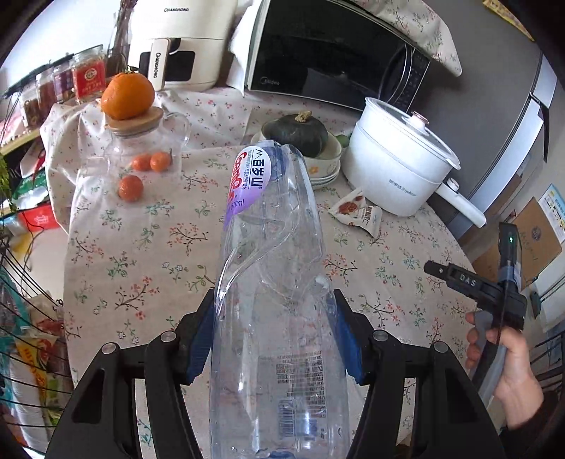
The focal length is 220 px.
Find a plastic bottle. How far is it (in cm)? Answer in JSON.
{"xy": [279, 391], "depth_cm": 7.2}
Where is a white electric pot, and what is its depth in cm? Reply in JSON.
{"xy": [399, 163], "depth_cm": 31.6}
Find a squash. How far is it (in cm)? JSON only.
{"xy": [303, 131], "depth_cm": 31.7}
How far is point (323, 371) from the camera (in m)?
0.077
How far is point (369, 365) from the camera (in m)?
0.063
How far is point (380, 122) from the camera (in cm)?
30.7
